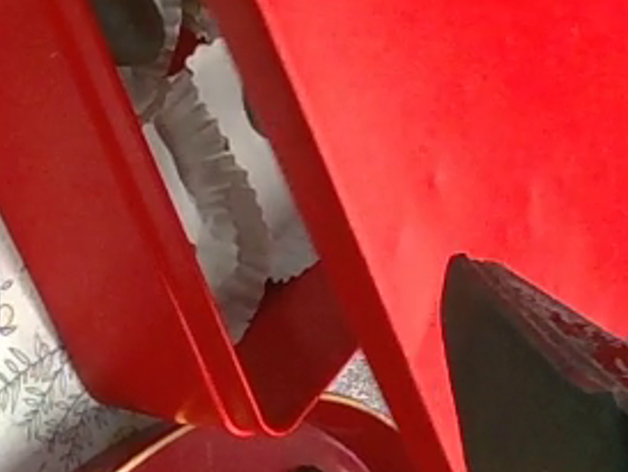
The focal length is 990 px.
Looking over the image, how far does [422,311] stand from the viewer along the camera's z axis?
0.589ft

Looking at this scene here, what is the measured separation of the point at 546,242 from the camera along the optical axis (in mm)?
200

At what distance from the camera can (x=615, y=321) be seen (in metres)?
0.219

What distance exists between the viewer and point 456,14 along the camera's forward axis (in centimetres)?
17.5

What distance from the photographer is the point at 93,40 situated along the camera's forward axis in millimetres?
203

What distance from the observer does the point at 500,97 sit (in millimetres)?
186

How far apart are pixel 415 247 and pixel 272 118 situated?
3.6 cm

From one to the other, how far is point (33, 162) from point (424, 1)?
0.114m

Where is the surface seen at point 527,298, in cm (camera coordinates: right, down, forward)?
(2.6, 0.7, 12.4)

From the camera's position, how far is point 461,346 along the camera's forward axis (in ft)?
0.476

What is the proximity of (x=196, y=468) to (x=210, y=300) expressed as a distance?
106 millimetres

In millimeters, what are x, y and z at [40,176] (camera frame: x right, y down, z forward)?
(-68, -15, 240)

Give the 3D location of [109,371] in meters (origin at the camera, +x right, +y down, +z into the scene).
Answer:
(-0.057, 0.037, 0.273)

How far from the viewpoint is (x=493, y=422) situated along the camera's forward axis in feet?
0.421

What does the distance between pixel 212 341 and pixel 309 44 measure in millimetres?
108

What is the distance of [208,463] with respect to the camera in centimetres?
32.9
